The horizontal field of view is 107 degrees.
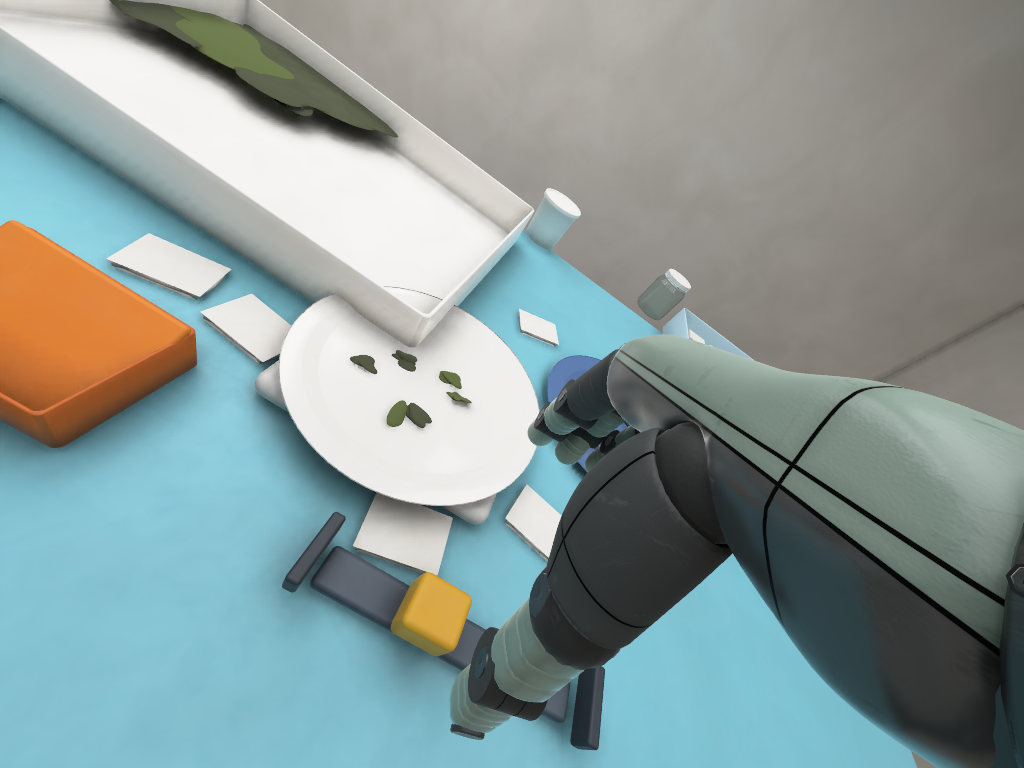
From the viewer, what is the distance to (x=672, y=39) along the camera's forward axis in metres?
1.739

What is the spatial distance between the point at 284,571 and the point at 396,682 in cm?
12.8

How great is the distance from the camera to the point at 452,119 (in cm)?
218.8

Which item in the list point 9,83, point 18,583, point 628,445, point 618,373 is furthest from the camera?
point 9,83

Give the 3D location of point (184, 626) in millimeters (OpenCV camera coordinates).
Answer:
(-230, 170, 266)

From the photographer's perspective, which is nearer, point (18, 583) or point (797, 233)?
point (18, 583)

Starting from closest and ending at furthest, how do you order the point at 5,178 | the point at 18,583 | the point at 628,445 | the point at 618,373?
the point at 628,445, the point at 618,373, the point at 18,583, the point at 5,178

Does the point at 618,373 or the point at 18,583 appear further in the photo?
the point at 18,583

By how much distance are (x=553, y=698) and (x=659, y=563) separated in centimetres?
36.0

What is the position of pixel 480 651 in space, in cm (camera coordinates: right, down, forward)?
(-1.1, 9.3, 13.1)

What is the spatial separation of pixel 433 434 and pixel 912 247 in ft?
8.937

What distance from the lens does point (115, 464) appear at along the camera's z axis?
11.77 inches

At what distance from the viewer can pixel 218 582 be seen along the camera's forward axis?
288 mm

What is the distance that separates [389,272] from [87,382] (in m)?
0.377

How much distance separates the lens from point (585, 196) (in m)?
2.228

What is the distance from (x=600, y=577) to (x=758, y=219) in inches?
100.08

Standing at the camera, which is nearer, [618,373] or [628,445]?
[628,445]

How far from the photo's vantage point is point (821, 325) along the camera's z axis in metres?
2.278

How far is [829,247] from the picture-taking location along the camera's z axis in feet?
6.683

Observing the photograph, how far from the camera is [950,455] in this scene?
51 millimetres

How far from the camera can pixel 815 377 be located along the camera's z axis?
0.074 m

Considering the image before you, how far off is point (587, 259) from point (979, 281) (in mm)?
1994

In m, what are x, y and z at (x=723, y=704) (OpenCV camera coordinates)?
(0.250, 0.378, 0.447)
